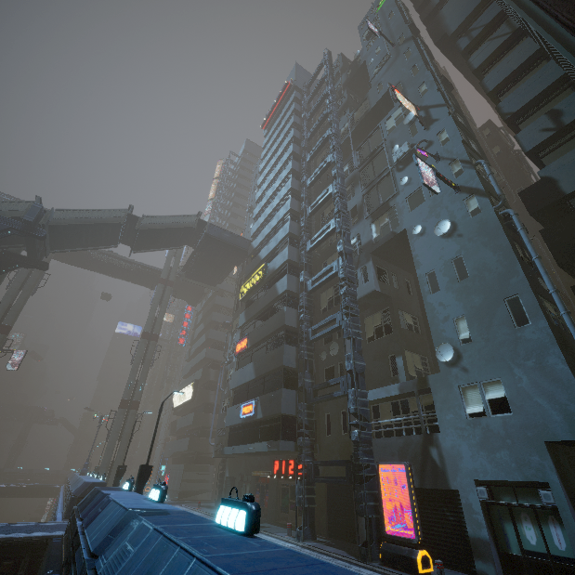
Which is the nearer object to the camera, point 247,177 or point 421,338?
point 421,338

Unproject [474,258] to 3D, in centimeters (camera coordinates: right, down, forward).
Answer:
(881, -136, 1402)

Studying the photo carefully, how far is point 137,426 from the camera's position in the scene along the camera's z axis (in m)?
75.9

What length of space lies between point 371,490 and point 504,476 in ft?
17.0

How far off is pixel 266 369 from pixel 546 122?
70.2 ft

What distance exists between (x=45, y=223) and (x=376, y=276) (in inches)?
1058

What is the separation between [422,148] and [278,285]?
46.4 feet

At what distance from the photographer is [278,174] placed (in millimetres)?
35304

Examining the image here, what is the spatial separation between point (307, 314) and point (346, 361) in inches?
268

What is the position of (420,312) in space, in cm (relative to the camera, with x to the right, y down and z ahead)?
(931, 176, 2081)

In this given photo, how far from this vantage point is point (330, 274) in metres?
20.5

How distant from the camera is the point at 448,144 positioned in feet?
58.0

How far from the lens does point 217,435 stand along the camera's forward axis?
28285 mm

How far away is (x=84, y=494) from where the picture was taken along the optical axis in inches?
778

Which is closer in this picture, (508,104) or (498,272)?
(498,272)

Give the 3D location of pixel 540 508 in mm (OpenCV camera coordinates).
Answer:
(8281, 7246, 9718)

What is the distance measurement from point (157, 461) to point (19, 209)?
171ft

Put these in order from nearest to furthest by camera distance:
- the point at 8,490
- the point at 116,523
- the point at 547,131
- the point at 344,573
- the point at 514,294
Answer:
the point at 344,573, the point at 116,523, the point at 514,294, the point at 547,131, the point at 8,490

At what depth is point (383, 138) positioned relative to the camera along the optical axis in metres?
23.1

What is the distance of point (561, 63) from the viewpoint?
14.1m

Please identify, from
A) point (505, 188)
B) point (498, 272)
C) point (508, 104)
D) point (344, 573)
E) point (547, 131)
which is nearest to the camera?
point (344, 573)

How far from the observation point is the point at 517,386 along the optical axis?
1099 centimetres

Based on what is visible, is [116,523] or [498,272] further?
[498,272]
